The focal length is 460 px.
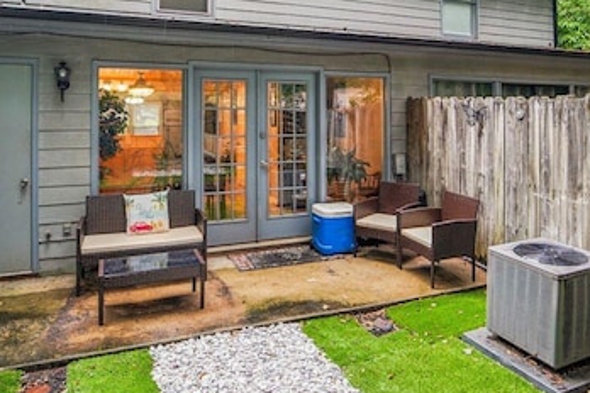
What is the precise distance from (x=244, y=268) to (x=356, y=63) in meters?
3.37

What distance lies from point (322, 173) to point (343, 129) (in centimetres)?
76

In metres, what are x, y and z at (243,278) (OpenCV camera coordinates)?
(-0.56, 0.88, 5.35)

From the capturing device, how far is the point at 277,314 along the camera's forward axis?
4423 millimetres

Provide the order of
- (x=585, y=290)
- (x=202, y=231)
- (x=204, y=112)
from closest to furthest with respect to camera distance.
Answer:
(x=585, y=290) < (x=202, y=231) < (x=204, y=112)

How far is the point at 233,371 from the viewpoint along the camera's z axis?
3.50 metres

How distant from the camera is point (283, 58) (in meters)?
6.20

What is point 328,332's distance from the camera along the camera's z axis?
160 inches

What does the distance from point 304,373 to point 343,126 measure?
4141mm

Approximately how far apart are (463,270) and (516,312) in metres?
2.14

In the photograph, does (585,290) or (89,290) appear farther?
(89,290)

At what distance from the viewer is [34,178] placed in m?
5.47

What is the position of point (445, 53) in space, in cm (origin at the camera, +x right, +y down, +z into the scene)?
(241, -230, 688)

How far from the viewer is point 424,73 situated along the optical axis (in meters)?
7.09

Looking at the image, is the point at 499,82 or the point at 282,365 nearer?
the point at 282,365

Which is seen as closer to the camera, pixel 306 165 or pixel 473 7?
pixel 306 165

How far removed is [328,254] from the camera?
612cm

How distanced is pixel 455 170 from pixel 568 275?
10.2 ft

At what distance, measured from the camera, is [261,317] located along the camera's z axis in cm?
437

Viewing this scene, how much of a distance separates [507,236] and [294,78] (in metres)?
3.46

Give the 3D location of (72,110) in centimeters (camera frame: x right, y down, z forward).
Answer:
(-263, -105, 550)

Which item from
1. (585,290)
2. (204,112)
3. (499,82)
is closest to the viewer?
(585,290)

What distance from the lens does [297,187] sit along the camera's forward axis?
664cm
